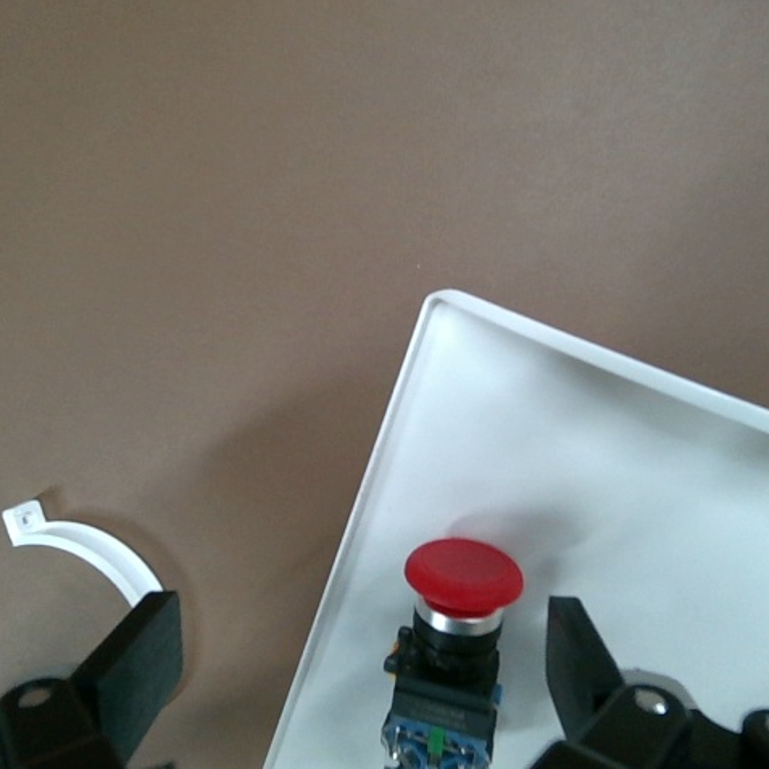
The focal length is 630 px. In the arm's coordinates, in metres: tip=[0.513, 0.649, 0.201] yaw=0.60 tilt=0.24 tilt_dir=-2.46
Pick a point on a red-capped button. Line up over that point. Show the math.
Red-capped button: pixel (461, 576)
Where the gripper would land: (409, 545)
Offset right in the picture: about 0.020 m
Offset up in the picture: about -0.005 m
Picture right, in the arm's axes = (cos(yaw), sin(yaw)) = (cos(0.60), sin(0.60)) = (0.825, 0.565)
Picture up, in the arm's axes = (-sin(yaw), cos(yaw)) = (-0.565, 0.825)
Move = offset right * picture right + offset up * picture up = 0.020 * (0.825, 0.565) + (-0.005) * (-0.565, 0.825) = (0.019, 0.007) m
Target = tip + move = (0.513, 0.649) + (0.019, 0.007) = (0.532, 0.656) m
Length of the move = sqrt(0.019^2 + 0.007^2) = 0.02025 m
Lined up before moving (within 0.02 m)? 0.02025 >= 0.02, so no
